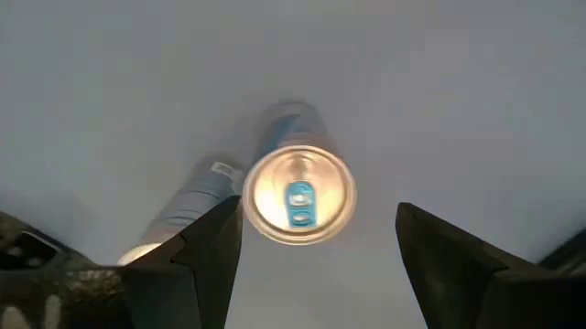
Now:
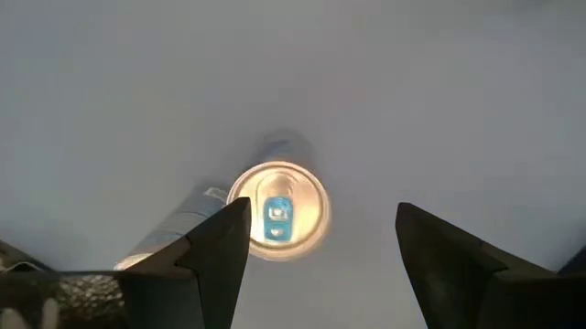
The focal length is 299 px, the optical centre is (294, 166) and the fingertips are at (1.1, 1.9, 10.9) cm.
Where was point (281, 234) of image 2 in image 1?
[304, 220]
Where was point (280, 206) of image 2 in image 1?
[302, 192]
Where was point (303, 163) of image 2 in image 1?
[324, 143]
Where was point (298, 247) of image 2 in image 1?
[319, 232]
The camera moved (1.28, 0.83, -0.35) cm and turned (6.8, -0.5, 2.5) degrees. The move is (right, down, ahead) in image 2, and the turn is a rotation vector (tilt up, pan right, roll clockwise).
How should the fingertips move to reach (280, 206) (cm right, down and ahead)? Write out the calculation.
Match in image 1: (302, 192)
Lens distortion: small
Without the rotation = (302, 192) rotated by (-6.8, 0.5, -2.5) degrees = (307, 228)
Parallax in x = 307 - 280 = 27 px
Pixels from centre = 307 - 294 = 13 px
Depth = (focal length * move right - pixels from centre * move ahead) / parallax = (299 * 1.28 - 13 * (-0.35)) / 27 = (382.72 - (-4.55)) / 27 = 387.27 / 27 = 14.3 cm
Right of the camera = (x - centre x) * depth / focal length = (280 - 294) * 14.3 / 299 = -0.7 cm
Down from the camera = (y - centre y) * depth / focal length = (206 - 166) * 14.3 / 299 = 1.9 cm
From the fingertips = (right, down, depth) - fingertips = (-0.7, 1.9, 14.3) - (1.1, 1.9, 10.9) = (-1.8, 0.0, 3.4) cm
If I closed now, would that point be between the fingertips? no
